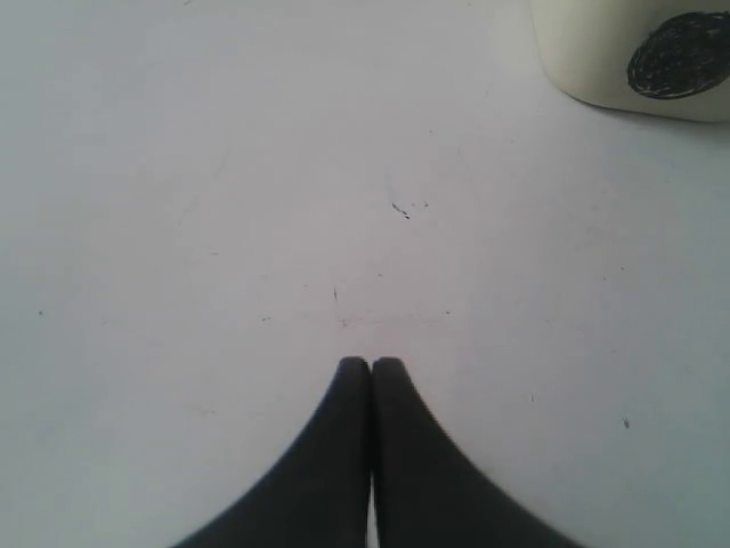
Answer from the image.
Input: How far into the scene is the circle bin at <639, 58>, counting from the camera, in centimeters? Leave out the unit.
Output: 35.7
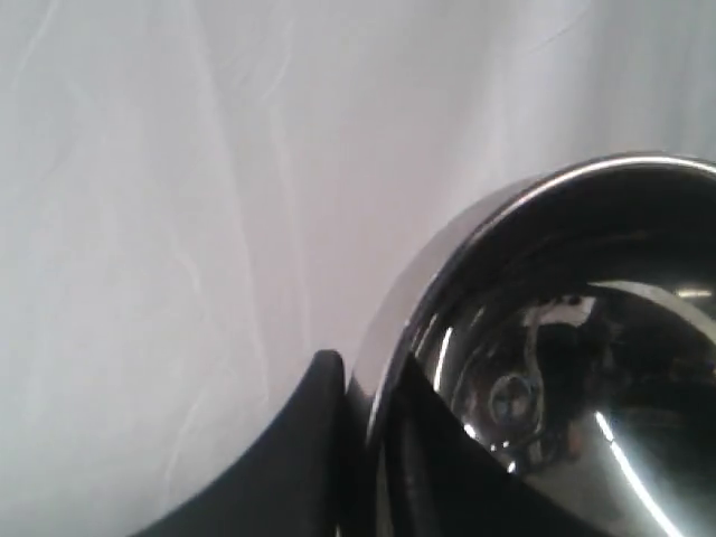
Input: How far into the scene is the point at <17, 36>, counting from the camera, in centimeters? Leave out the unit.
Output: 37.3
